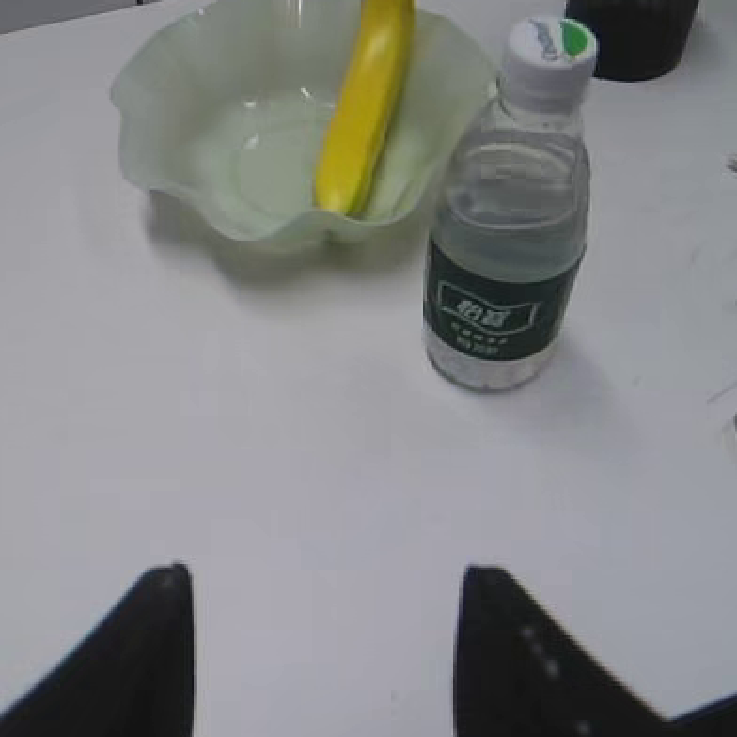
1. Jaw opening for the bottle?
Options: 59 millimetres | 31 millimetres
59 millimetres
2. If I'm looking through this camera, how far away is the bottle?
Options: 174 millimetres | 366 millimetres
366 millimetres
